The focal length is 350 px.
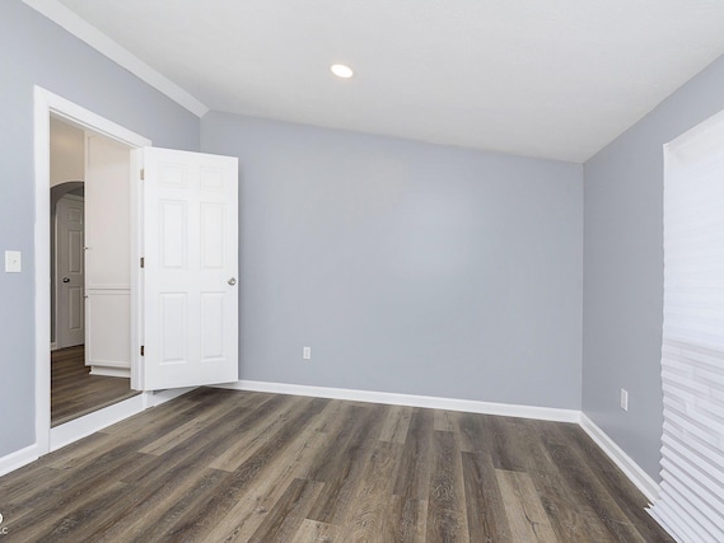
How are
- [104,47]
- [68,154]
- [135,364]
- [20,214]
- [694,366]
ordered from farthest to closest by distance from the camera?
[68,154] → [135,364] → [104,47] → [20,214] → [694,366]

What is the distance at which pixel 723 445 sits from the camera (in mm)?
1455

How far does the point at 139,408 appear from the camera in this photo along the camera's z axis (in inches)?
117

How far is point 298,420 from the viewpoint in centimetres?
285

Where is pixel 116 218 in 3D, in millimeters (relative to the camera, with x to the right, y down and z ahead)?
(-2412, -524, 3468)

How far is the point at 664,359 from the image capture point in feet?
6.03

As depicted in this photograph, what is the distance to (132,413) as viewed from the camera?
290 cm

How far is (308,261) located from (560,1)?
2.62 metres

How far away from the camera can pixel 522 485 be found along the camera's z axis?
6.64ft

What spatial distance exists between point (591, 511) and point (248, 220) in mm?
3364

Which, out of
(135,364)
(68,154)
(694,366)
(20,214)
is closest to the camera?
(694,366)

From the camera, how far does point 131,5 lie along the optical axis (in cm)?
210

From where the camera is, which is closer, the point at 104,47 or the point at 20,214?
the point at 20,214

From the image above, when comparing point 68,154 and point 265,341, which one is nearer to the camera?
point 265,341

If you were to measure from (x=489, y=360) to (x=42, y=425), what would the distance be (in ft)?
10.6

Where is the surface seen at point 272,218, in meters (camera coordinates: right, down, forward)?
(-0.88, -0.53, 3.49)

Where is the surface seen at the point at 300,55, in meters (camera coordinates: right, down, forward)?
(-0.38, -1.34, 2.19)

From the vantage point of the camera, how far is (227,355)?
3301mm

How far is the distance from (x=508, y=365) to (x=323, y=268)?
6.17ft

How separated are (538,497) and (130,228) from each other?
374cm

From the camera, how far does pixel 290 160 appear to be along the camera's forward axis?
3.46 m

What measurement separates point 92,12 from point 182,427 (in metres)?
2.89
